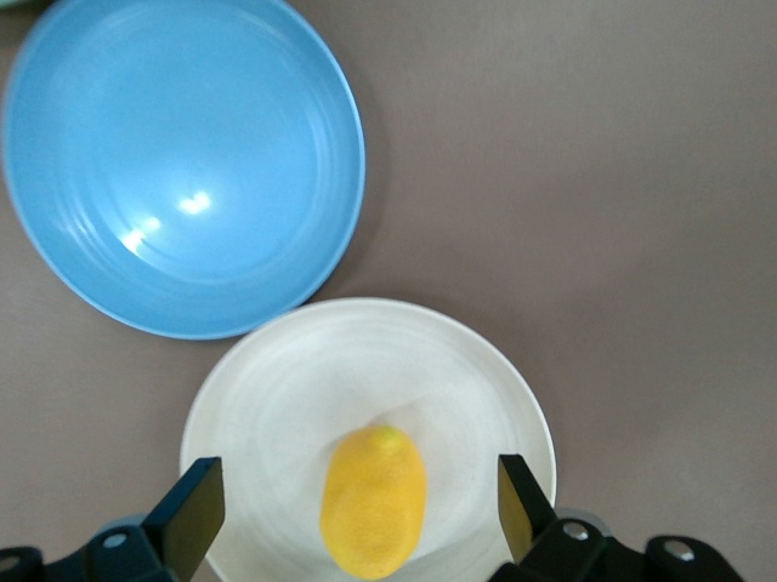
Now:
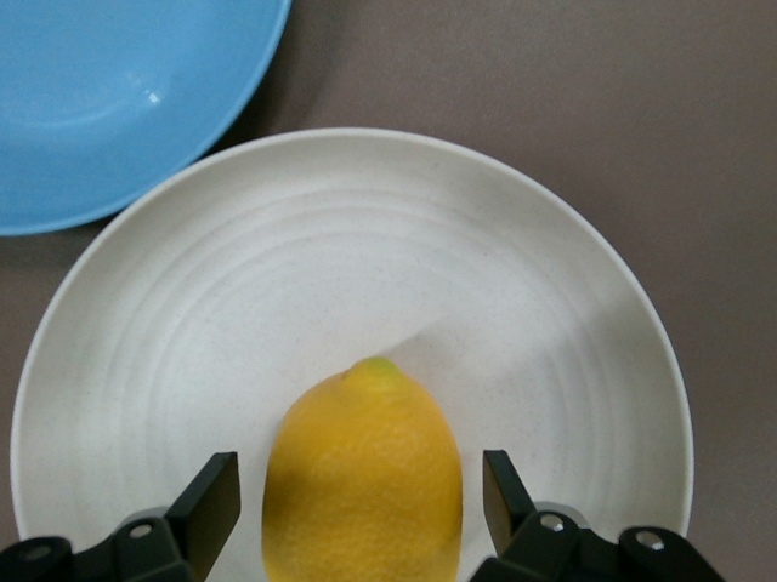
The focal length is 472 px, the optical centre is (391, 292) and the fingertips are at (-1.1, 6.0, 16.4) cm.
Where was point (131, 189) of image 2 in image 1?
[262, 316]
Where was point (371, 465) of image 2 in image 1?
[380, 486]
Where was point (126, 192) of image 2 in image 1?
[259, 317]
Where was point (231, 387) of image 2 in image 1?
[299, 423]
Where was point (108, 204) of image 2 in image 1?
[248, 325]
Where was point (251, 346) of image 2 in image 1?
[314, 403]
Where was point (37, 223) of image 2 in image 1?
[208, 333]
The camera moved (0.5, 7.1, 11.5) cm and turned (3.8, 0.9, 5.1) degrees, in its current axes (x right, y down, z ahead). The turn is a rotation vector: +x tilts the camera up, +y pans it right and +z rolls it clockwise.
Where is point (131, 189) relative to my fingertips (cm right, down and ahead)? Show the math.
Same point in image 1: (262, 316)
Lens distortion: small
Without the rotation = (262, 316) rotated by (-3.8, -0.9, -5.1) degrees = (257, 360)
Shift in y = 360 - 189 = 171 px
Pixels from centre = 360 - 292 = 68 px
Depth = (focal length × move down - pixels from centre × move ahead) / shift = (472 × 7.1 - 68 × 11.5) / 171 = (3351.2 - 782) / 171 = 2569.2 / 171 = 15.0 cm
Right of the camera = (x - centre x) × depth / focal length = (131 - 391) × 15.0 / 472 = -8.3 cm
Down from the camera = (y - centre y) × depth / focal length = (189 - 292) × 15.0 / 472 = -3.3 cm
Offset = (right, down, depth) - fingertips = (-8.3, -3.3, 15.0) - (-1.1, 6.0, 16.4) = (-7.2, -9.3, -1.4) cm
Between the fingers? no
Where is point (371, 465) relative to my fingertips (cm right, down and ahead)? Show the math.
Same point in image 1: (380, 486)
Lens distortion: small
Without the rotation = (380, 486) rotated by (-3.8, -0.9, -5.1) degrees = (391, 524)
Shift in y = 524 - 465 = 59 px
Pixels from centre = 524 - 292 = 232 px
Depth = (focal length × move down - pixels from centre × move ahead) / shift = (472 × 7.1 - 232 × 11.5) / 59 = (3351.2 - 2668) / 59 = 683.2 / 59 = 11.6 cm
Right of the camera = (x - centre x) × depth / focal length = (371 - 391) × 11.6 / 472 = -0.5 cm
Down from the camera = (y - centre y) × depth / focal length = (465 - 292) × 11.6 / 472 = 4.3 cm
Offset = (right, down, depth) - fingertips = (-0.5, 4.3, 11.6) - (-1.1, 6.0, 16.4) = (0.6, -1.7, -4.8) cm
Between the fingers? no
